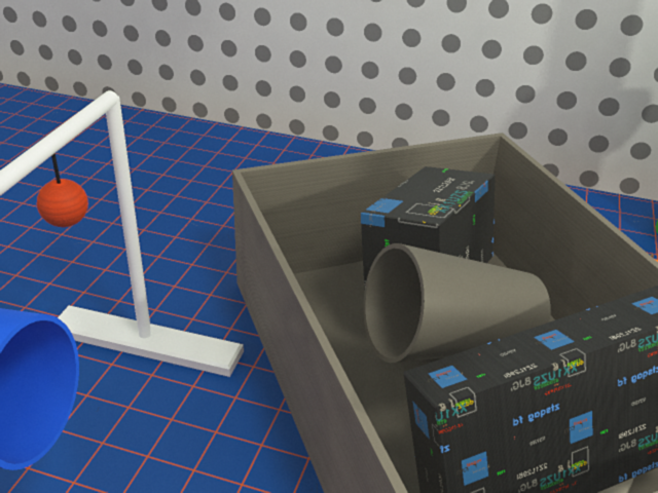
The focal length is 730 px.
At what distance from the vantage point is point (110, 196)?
2.620ft

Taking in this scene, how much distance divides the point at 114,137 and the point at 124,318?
0.185m

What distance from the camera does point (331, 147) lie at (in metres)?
0.912

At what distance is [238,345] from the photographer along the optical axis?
597 millimetres

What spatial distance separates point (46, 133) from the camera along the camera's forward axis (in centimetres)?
91.5

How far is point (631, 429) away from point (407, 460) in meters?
0.159

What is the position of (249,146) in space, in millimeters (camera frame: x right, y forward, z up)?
(-98, 906, 124)

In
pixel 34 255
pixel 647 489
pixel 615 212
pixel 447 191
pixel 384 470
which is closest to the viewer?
pixel 384 470

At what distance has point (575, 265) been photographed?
61.1 cm

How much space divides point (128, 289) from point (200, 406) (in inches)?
6.43

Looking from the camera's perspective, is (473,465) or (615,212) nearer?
(473,465)

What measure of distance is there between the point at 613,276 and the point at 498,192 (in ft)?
0.549

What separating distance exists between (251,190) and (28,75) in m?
0.637

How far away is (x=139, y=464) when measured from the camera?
0.512 m

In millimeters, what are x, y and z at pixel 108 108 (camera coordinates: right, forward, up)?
(-142, 474, 89)

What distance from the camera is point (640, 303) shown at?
436 millimetres

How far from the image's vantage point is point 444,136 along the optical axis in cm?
94.0

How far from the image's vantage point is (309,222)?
665 mm

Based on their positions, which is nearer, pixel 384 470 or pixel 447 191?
pixel 384 470

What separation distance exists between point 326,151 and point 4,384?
549mm

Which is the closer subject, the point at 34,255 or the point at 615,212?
the point at 34,255

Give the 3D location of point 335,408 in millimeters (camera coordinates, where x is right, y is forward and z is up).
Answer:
(4, 436, -96)

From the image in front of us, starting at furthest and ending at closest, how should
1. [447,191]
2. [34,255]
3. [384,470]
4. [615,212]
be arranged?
[615,212]
[34,255]
[447,191]
[384,470]
